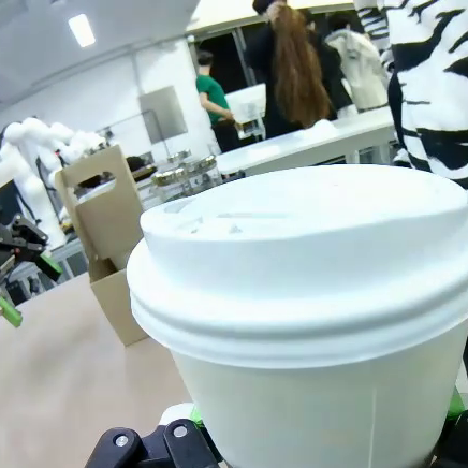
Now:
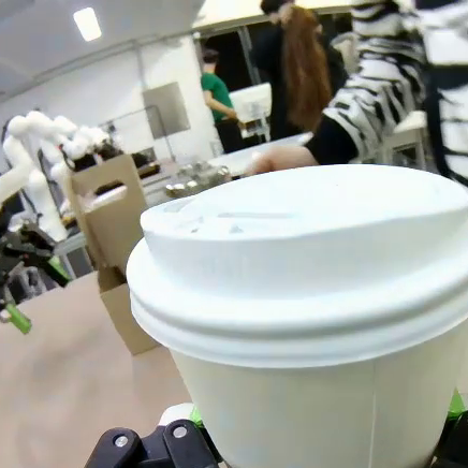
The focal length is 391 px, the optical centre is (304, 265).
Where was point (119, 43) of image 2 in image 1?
[114, 49]
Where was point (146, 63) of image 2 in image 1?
[141, 68]
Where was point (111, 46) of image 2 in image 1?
[106, 52]
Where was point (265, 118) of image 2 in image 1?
[261, 118]
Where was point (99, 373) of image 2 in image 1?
[92, 365]
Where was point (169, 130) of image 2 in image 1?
[166, 134]
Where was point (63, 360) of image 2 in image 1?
[58, 354]
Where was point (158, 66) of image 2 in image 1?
[153, 70]
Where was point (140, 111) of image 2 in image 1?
[136, 115]
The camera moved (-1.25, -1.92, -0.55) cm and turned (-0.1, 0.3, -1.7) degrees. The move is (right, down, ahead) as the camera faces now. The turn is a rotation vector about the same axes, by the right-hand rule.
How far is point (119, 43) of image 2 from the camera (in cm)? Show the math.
In image 1: (114, 49)
Lens distortion: too large to triangulate
Depth by eye ≈ 481.2 cm
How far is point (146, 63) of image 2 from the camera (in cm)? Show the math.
In image 1: (141, 68)
Lens distortion: too large to triangulate
Depth by eye ≈ 529.7 cm
